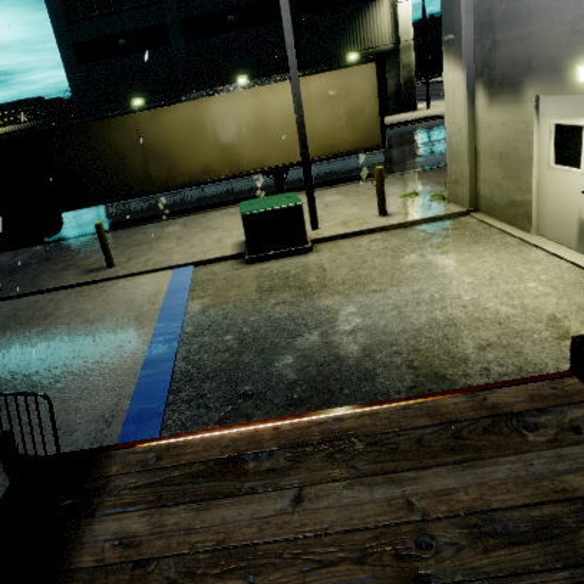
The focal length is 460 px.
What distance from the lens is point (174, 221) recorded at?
1470cm

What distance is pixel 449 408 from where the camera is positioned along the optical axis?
2.03 meters

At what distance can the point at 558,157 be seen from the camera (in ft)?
27.0

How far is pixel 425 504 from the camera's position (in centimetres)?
162

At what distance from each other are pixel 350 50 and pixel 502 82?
2759cm

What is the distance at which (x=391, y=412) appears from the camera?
6.71 feet

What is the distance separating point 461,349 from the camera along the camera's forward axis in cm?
622

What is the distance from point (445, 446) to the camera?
6.04 feet

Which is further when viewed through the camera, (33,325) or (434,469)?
(33,325)

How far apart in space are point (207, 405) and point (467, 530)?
4.56 meters

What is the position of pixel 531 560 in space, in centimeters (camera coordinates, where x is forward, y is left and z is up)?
(143, -65, -74)

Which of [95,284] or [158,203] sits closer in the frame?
[95,284]

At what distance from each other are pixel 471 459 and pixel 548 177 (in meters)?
8.16

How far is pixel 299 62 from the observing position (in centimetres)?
3267

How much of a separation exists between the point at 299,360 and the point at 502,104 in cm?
657

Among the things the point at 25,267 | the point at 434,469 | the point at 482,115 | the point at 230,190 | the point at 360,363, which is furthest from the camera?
the point at 230,190

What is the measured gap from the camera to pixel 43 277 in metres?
11.2

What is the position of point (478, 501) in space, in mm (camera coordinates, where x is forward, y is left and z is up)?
(1617, -581, -665)

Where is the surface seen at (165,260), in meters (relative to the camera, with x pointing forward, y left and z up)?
(10.97, 3.15, 0.79)

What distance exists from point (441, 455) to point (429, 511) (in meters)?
0.26

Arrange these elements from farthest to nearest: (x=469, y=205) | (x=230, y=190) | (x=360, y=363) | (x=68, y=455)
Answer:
(x=230, y=190), (x=469, y=205), (x=360, y=363), (x=68, y=455)

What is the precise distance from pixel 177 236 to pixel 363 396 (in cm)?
893

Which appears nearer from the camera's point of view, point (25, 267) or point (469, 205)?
point (469, 205)
